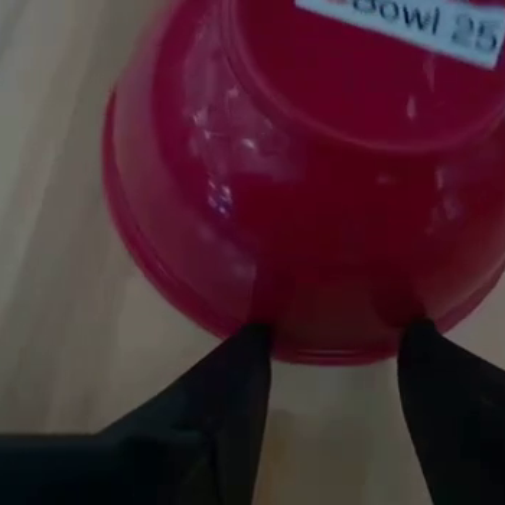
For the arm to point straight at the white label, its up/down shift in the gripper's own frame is 66 mm up.
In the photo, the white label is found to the right of the gripper.
